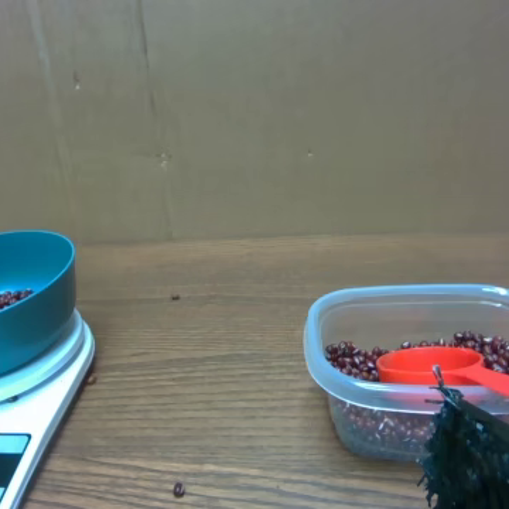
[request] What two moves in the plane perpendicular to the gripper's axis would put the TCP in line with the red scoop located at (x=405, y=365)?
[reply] right by 12.0 cm, down by 11.4 cm
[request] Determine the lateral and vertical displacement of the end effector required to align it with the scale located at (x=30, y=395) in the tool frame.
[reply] left by 14.2 cm, down by 17.4 cm
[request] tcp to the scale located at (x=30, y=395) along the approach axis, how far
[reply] 20.0 cm
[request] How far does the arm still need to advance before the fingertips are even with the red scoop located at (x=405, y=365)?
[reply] 16.2 cm
